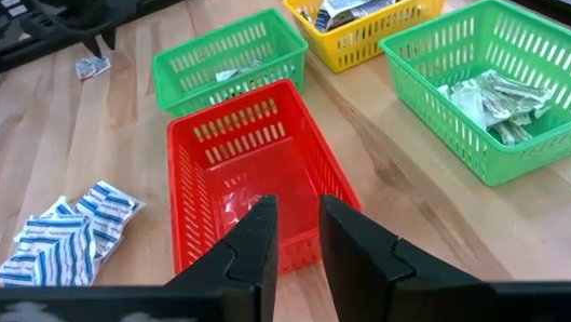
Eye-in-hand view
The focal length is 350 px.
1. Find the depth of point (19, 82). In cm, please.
58.4 centimeters
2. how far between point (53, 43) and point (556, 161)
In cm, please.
76.4 centimeters
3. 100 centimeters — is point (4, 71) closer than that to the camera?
yes
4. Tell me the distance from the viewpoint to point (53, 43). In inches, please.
24.9 inches
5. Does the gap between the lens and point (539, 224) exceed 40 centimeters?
no
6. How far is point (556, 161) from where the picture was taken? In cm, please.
25.5 centimeters
